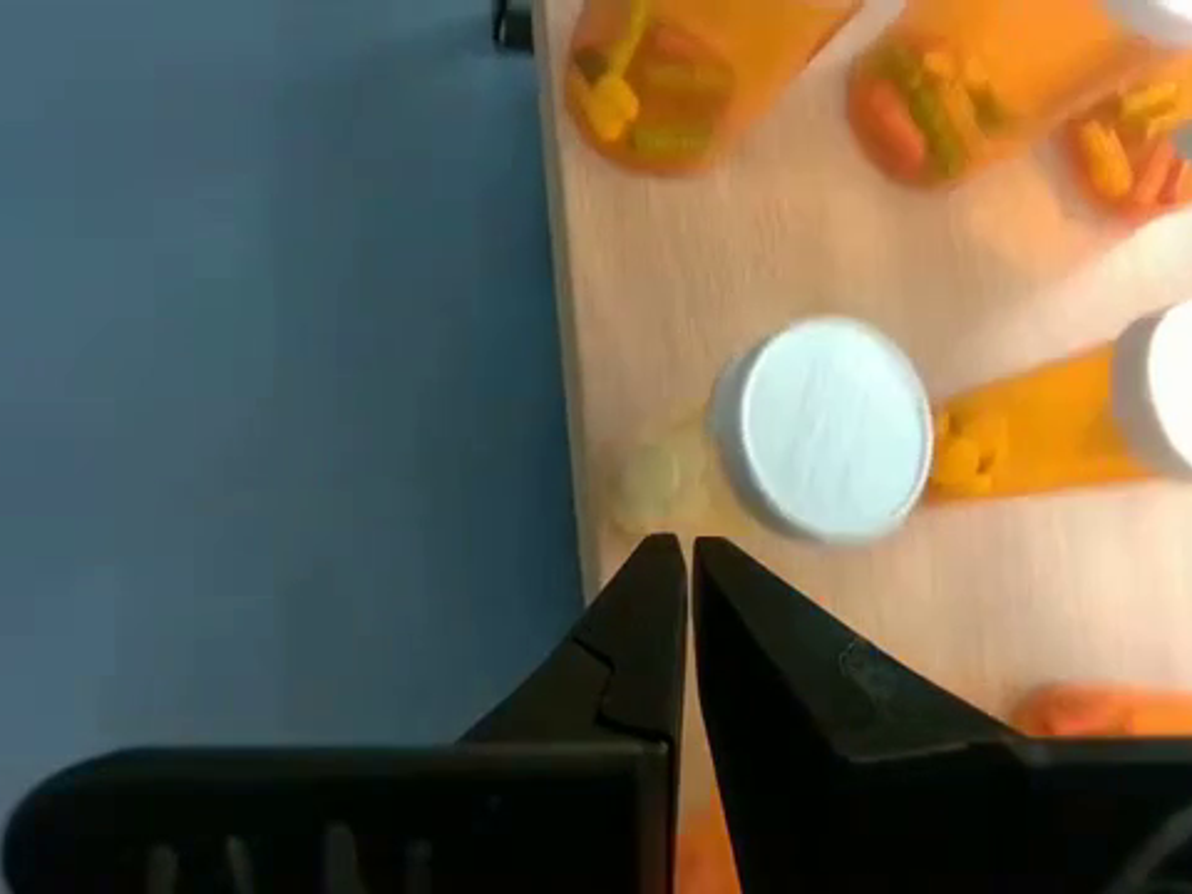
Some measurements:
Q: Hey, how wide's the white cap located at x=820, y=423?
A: 2.8 centimeters
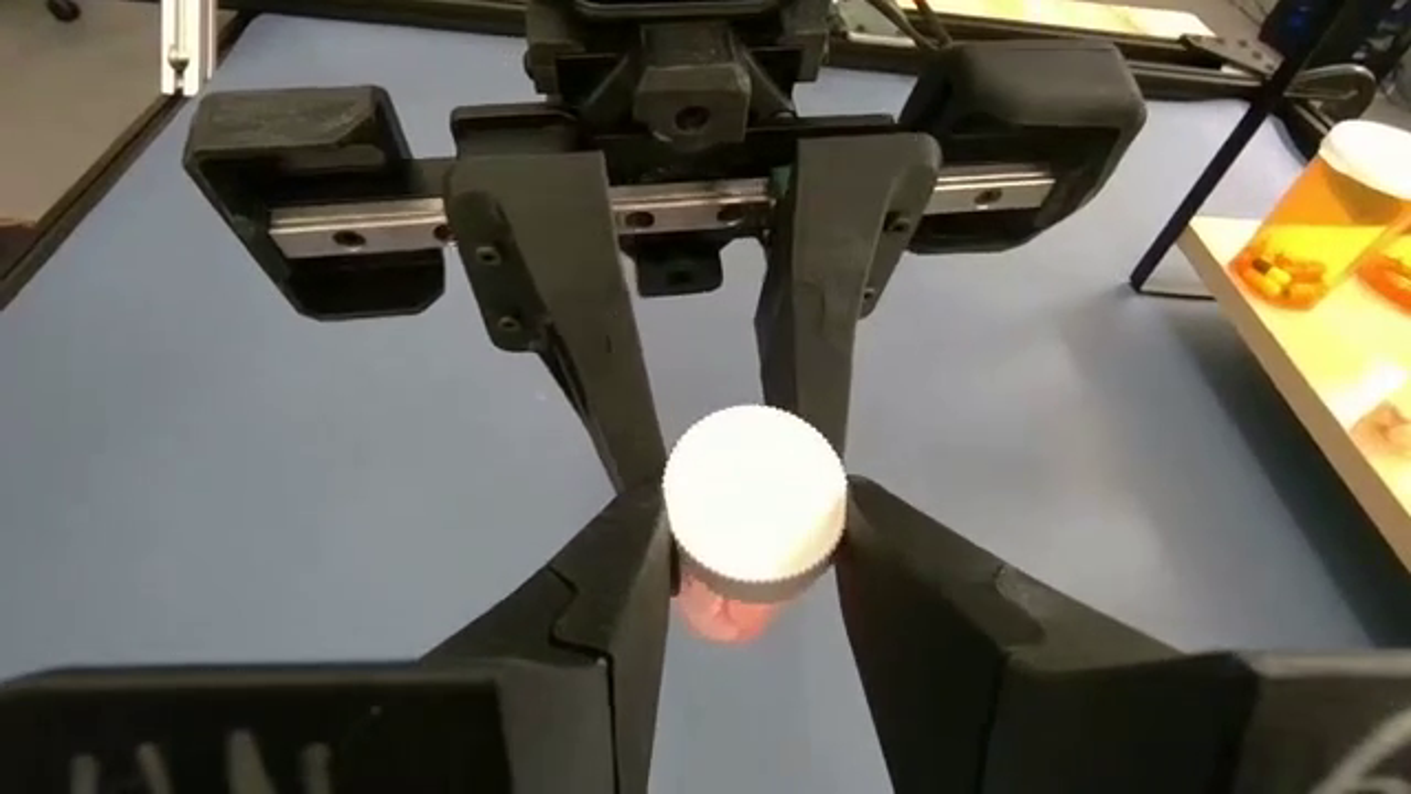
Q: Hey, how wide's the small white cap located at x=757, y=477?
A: 2.4 centimeters
